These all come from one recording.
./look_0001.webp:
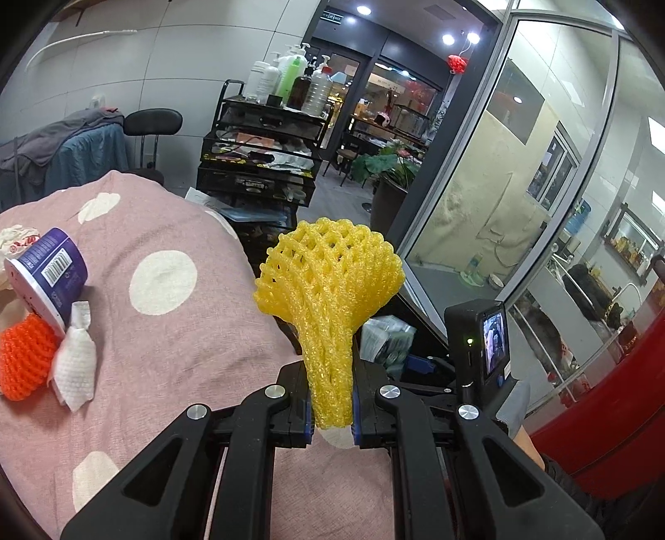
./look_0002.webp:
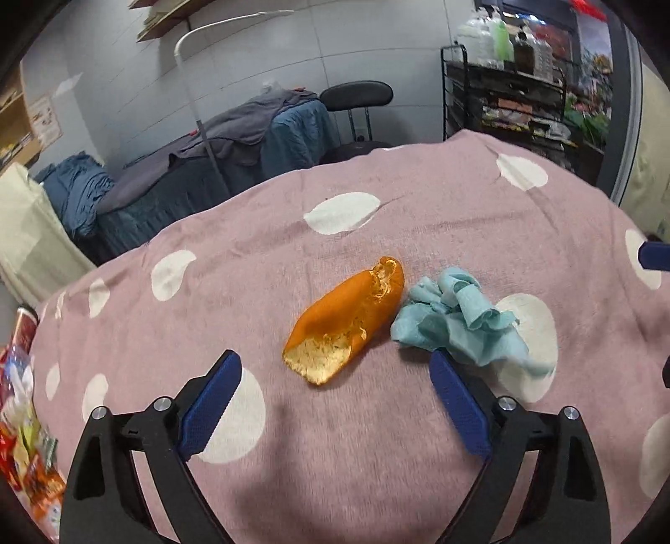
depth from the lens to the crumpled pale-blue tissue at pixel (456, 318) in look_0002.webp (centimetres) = 10.5
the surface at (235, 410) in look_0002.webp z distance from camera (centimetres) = 13.8
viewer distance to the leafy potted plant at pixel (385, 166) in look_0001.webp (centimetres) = 184.9
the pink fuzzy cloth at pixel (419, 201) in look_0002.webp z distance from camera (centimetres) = 20.7
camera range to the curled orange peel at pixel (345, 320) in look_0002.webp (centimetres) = 13.4
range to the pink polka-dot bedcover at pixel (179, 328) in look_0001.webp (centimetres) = 16.4
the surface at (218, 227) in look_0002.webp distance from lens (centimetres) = 26.7
